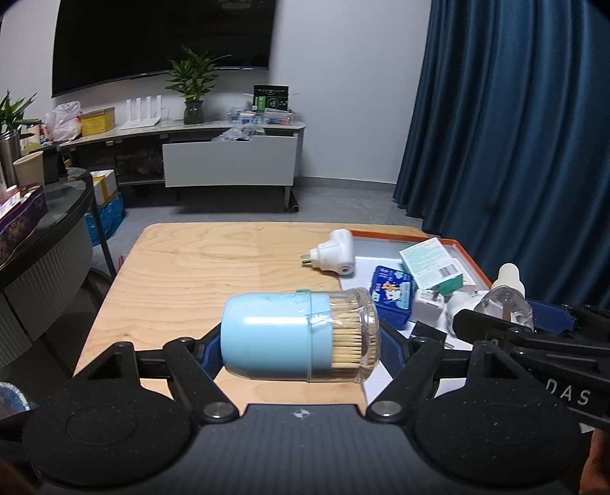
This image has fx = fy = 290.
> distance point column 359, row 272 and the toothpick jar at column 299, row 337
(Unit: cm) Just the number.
31.4
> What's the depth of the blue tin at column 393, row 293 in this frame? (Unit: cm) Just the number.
32.9
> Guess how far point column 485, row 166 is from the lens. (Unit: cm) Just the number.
98.7
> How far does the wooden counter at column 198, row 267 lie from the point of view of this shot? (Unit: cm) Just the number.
38.5
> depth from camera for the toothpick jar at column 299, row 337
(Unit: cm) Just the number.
10.6
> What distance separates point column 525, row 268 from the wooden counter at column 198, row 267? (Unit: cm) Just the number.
103.6
